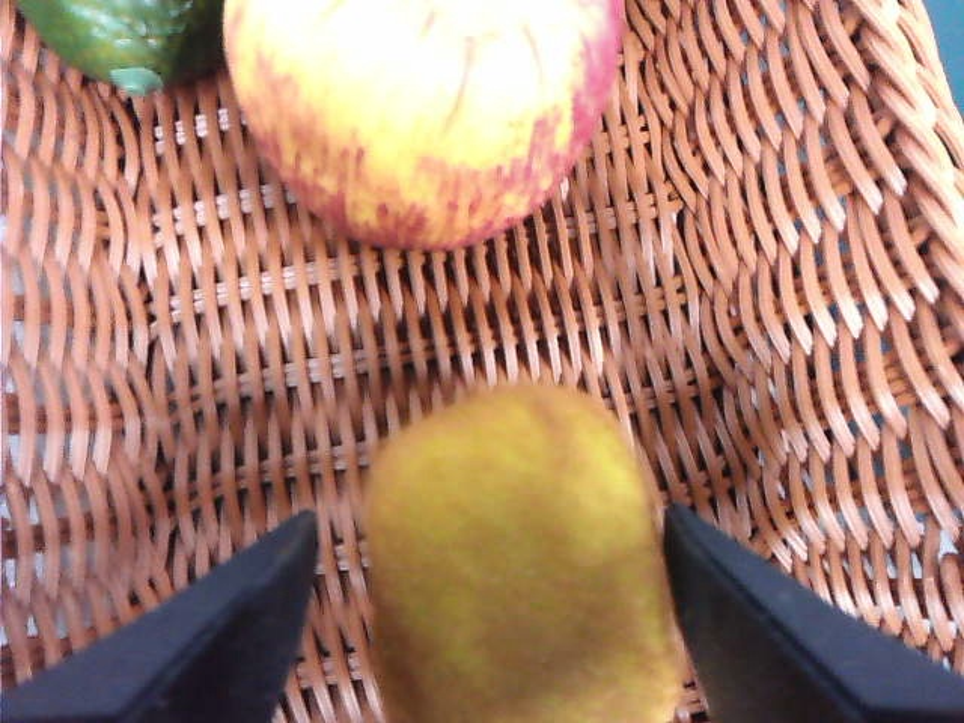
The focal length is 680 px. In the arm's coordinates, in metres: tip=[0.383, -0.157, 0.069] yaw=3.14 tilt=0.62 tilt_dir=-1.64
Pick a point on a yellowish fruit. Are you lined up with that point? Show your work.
Yellowish fruit: pixel (518, 558)
Spot straight below the gripper: (499, 526)
Offset right in the image ≈ 0.002 m
Offset up in the image ≈ -0.005 m
Image right, in the arm's axes = (cos(yaw), sin(yaw)) = (cos(3.14), sin(3.14)) = (-1.000, 0.002)
Image up, in the arm's axes = (-sin(yaw), cos(yaw)) = (-0.002, -1.000)
Move = offset right × image right + offset up × image up = 0.002 × (-1.000, 0.002) + (-0.005) × (-0.002, -1.000) = (-0.002, 0.005) m
Goal = tip + move = (0.383, -0.157) + (-0.002, 0.005) = (0.381, -0.152) m
Distance to move = √((-0.002)² + 0.005²) = 0.005 m
Lined up (within 0.02 m)? 0.005 < 0.02, so yes
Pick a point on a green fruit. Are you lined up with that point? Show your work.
Green fruit: pixel (121, 36)
Spot straight below the gripper: (499, 526)
Offset right in the image ≈ -0.073 m
Offset up in the image ≈ 0.094 m
Image right, in the arm's axes = (cos(yaw), sin(yaw)) = (cos(3.14), sin(3.14)) = (-1.000, 0.002)
Image up, in the arm's axes = (-sin(yaw), cos(yaw)) = (-0.002, -1.000)
Move = offset right × image right + offset up × image up = -0.073 × (-1.000, 0.002) + 0.094 × (-0.002, -1.000) = (0.073, -0.094) m
Goal = tip + move = (0.383, -0.157) + (0.073, -0.094) = (0.456, -0.251) m
Distance to move = √(0.073² + (-0.094)²) = 0.119 m
Lined up (within 0.02 m)? 0.119 ≥ 0.02, so no
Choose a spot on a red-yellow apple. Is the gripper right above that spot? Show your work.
Red-yellow apple: pixel (422, 107)
Spot straight below the gripper: (499, 526)
Offset right in the image ≈ -0.012 m
Offset up in the image ≈ 0.062 m
Image right, in the arm's axes = (cos(yaw), sin(yaw)) = (cos(3.14), sin(3.14)) = (-1.000, 0.002)
Image up, in the arm's axes = (-sin(yaw), cos(yaw)) = (-0.002, -1.000)
Move = offset right × image right + offset up × image up = -0.012 × (-1.000, 0.002) + 0.062 × (-0.002, -1.000) = (0.012, -0.062) m
Goal = tip + move = (0.383, -0.157) + (0.012, -0.062) = (0.395, -0.219) m
Distance to move = √(0.012² + (-0.062)²) = 0.063 m
Lined up (within 0.02 m)? 0.063 ≥ 0.02, so no
